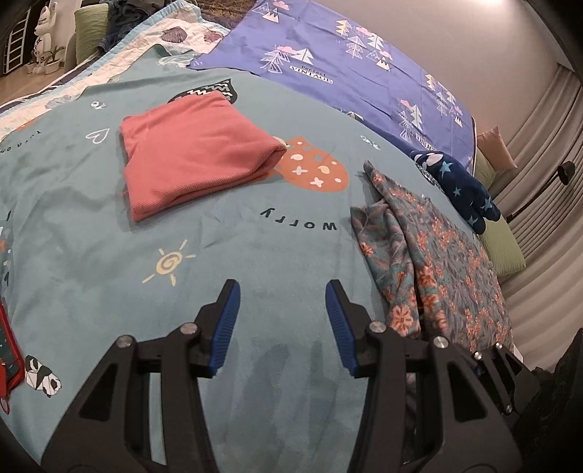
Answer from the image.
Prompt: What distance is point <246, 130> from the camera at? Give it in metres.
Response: 0.265m.

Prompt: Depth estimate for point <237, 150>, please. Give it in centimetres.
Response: 24.3cm.

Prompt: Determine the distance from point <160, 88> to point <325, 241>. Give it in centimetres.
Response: 51.1cm.

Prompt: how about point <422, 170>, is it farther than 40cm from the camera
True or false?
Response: True.

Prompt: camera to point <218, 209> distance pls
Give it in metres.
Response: 0.208m.

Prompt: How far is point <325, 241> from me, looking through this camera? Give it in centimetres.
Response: 19.2cm.

